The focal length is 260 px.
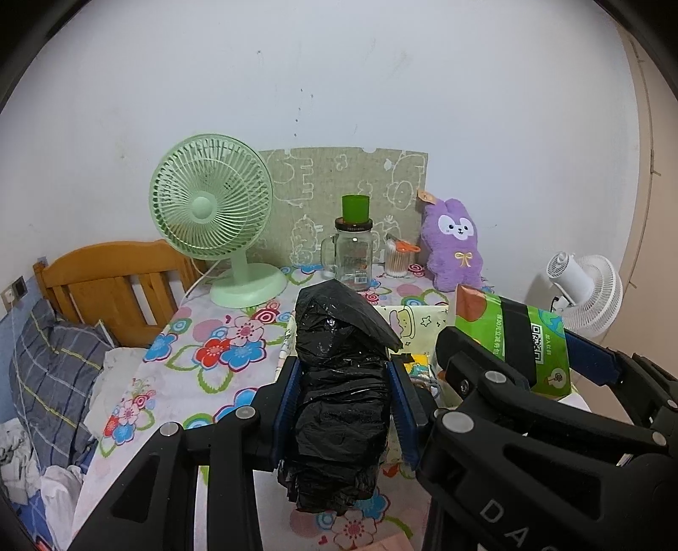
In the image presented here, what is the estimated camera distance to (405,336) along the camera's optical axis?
31.8 cm

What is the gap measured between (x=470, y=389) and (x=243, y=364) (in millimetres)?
338

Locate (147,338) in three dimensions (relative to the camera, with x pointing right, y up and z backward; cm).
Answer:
(-64.6, -14.0, -68.3)

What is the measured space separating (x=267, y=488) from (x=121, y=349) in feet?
1.89

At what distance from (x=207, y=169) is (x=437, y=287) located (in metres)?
0.49

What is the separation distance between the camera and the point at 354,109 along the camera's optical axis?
0.46m

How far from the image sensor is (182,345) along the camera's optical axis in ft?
1.25

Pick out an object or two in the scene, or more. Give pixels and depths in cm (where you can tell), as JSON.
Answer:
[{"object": "pale yellow fabric basket", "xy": [423, 318], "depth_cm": 30.8}, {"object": "tissue pack", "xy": [512, 339], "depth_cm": 10.8}, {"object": "green desk fan", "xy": [216, 216], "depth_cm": 34.9}, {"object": "crumpled black plastic bag", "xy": [343, 382], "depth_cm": 10.1}, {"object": "cotton-swab cup", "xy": [395, 259], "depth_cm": 56.5}, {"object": "wooden headboard", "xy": [106, 280]}]

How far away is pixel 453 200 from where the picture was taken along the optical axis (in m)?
0.56

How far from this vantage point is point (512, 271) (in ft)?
2.27

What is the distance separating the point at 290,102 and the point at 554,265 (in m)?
0.81

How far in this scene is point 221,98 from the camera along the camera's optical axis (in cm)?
41.6

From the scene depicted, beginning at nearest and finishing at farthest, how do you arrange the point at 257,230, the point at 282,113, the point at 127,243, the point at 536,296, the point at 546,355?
1. the point at 546,355
2. the point at 257,230
3. the point at 282,113
4. the point at 127,243
5. the point at 536,296

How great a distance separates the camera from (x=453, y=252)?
511 mm

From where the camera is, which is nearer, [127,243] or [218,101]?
[218,101]

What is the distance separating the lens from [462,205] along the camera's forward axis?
560 mm

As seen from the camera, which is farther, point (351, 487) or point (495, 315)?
point (495, 315)

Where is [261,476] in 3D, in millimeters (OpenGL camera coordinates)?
(-83, -186, -213)
